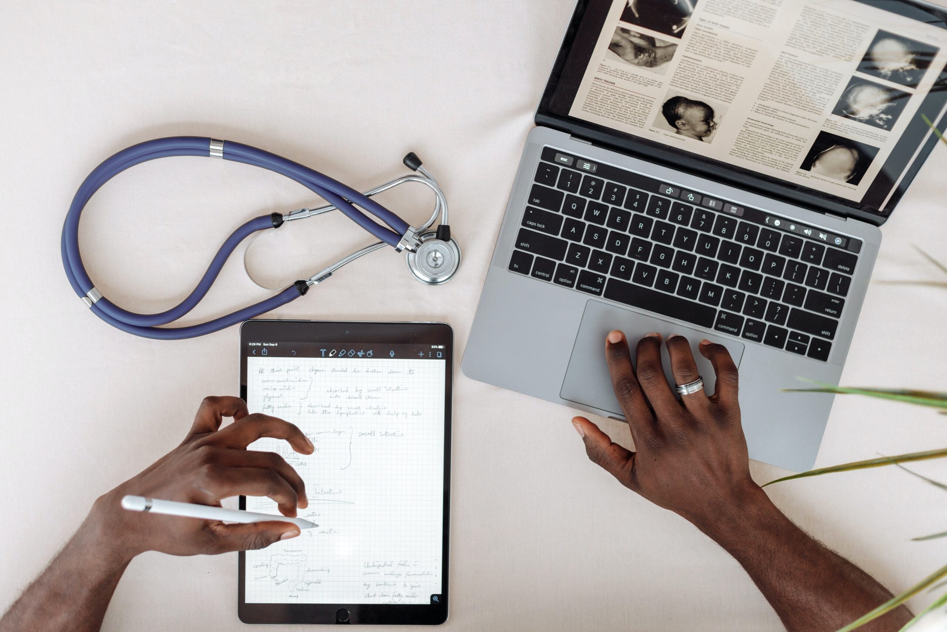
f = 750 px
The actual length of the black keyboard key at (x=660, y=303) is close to 9.8 cm.
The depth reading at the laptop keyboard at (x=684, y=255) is 66.1 cm.
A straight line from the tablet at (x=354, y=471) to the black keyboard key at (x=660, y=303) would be 30.6 cm long.
